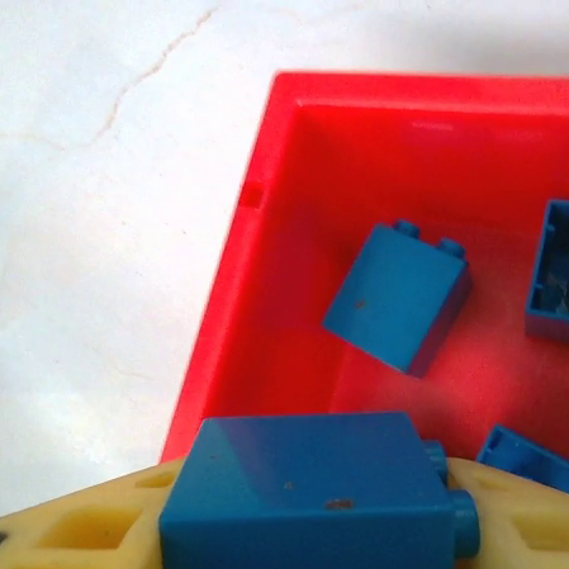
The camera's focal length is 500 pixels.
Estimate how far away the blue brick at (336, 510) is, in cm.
6.9
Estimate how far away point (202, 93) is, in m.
0.246
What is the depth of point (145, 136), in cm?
25.5
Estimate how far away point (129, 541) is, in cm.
6.2
